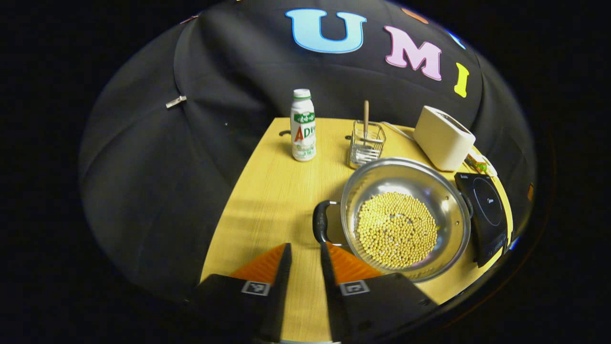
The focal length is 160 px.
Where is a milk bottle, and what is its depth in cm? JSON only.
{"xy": [303, 125], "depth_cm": 31.2}
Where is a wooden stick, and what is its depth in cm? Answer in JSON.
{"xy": [366, 112], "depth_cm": 35.6}
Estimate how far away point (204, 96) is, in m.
0.448
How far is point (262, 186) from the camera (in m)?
0.333
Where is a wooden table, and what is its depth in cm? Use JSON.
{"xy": [272, 205], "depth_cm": 29.7}
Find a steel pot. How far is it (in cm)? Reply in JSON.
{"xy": [382, 179], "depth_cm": 31.3}
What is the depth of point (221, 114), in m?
0.542
